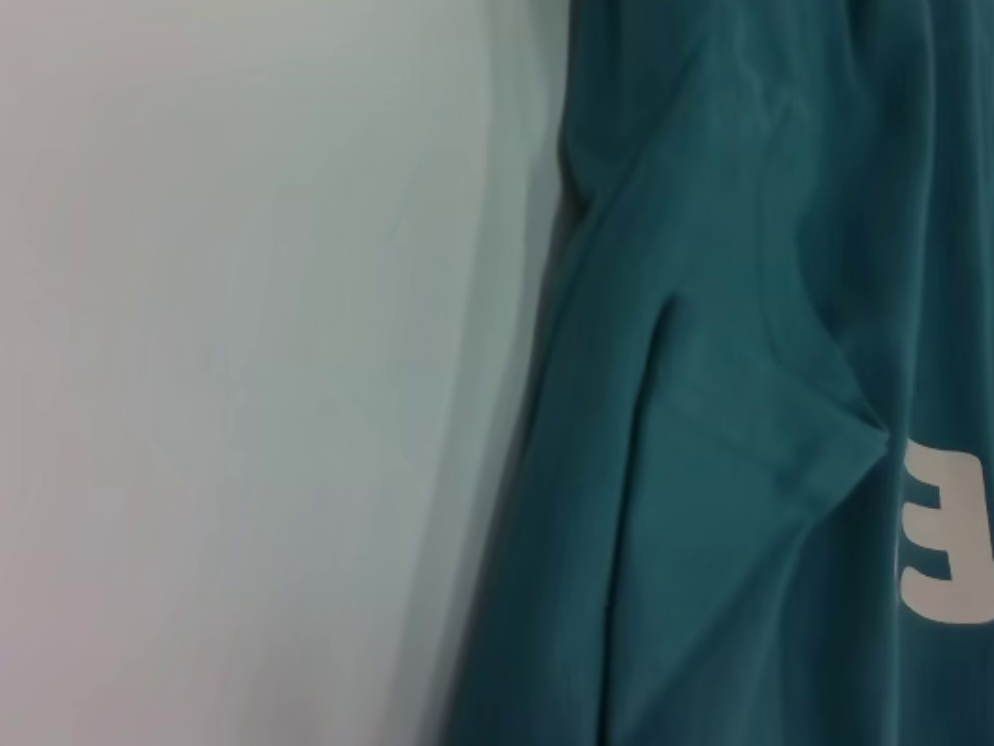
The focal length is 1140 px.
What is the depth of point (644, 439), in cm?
21.1
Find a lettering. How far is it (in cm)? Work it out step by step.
Position in the image: (947, 541)
Opposite edges: (950, 622), (954, 450)
Size in pixels = √((954 - 950)² + (622 - 450)²) = 172 px
Physical size ≈ 5.4 cm
Depth = focal length × physical size / size in pixels = 1140 × 5.4 / 172 = 35.8 cm
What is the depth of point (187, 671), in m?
0.149
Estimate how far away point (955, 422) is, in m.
0.361
